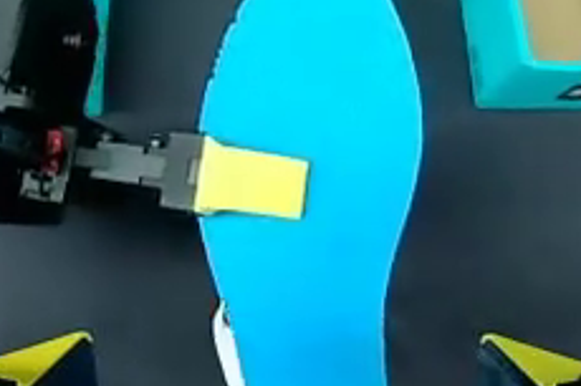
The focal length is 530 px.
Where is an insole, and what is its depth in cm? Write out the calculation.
Pixel: (314, 215)
Edge pixels: (205, 248), (397, 248)
Apparent size = 397 - 205 = 192 px
Actual size ≈ 7.3 cm
Depth = focal length × actual size / apparent size = 530 × 7.3 / 192 = 20.2 cm
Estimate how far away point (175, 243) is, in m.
0.545
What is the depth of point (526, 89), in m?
0.505
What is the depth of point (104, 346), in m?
0.524
